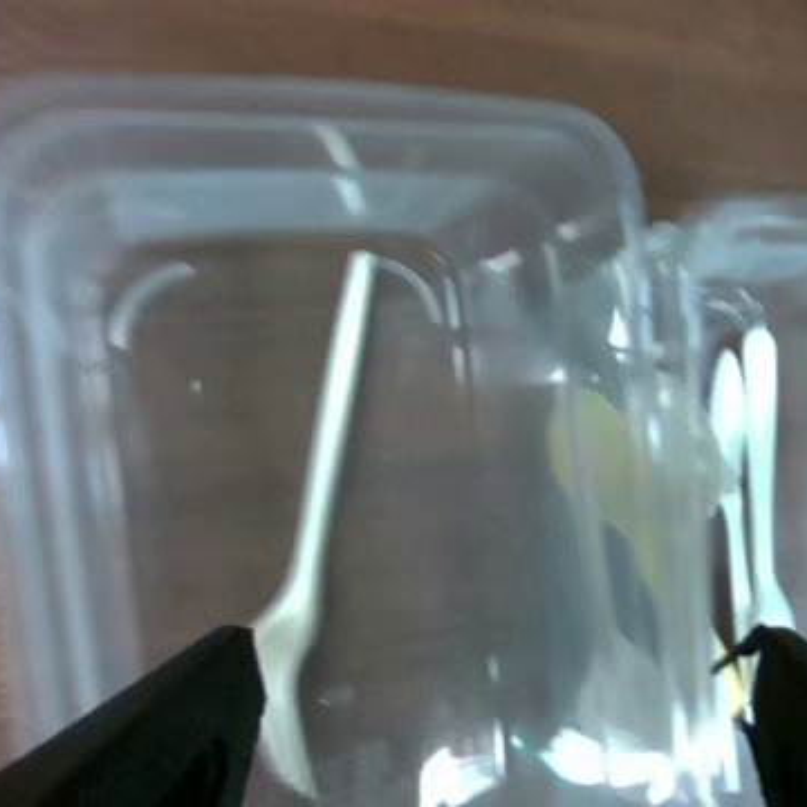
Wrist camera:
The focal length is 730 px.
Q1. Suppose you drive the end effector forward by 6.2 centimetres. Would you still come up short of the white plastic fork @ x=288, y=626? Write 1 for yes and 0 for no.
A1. 1

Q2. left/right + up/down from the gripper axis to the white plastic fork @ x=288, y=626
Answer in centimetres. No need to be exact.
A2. left: 7 and down: 9

